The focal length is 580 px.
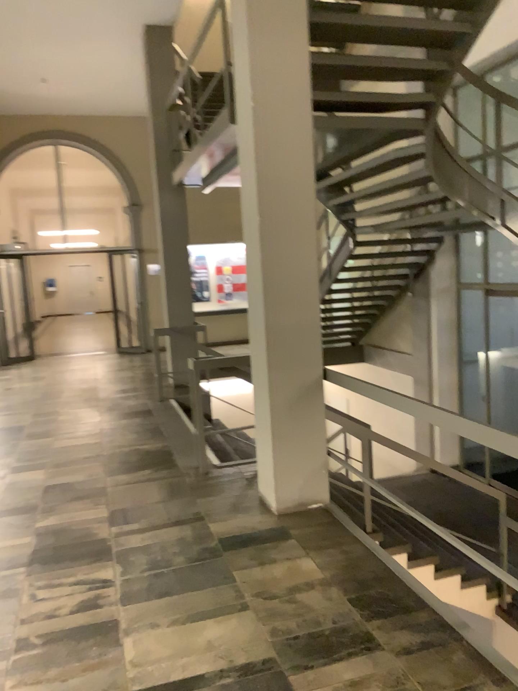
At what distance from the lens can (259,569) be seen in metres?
2.99

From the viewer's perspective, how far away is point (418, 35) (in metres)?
4.21

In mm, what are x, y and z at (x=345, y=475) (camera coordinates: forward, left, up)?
(3637, -551, -864)

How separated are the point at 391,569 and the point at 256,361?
1428 mm

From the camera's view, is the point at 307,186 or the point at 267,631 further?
the point at 307,186

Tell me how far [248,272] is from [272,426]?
3.20 feet

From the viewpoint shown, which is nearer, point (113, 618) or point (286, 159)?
point (113, 618)

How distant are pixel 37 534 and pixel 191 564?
1.12 metres

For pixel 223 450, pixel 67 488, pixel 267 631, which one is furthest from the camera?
pixel 223 450

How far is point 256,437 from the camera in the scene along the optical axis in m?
3.73

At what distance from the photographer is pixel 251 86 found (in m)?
3.37

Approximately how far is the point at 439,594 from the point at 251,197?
2.33 meters

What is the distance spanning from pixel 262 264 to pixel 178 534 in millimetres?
1706

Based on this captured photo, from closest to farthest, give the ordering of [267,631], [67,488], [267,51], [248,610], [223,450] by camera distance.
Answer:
[267,631]
[248,610]
[267,51]
[67,488]
[223,450]

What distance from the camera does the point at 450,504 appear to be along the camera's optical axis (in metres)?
2.67

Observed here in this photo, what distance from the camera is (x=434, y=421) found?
245cm

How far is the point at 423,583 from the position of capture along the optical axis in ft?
8.73

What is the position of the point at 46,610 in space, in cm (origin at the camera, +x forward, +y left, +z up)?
(273, 100, -129)

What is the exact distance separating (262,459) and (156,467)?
1309mm

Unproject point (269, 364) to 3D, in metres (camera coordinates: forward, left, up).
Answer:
(3.64, -0.08, -0.17)

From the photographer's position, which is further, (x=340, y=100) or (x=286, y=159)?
(x=340, y=100)

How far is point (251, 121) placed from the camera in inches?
134

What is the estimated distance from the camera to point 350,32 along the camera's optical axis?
4121 millimetres
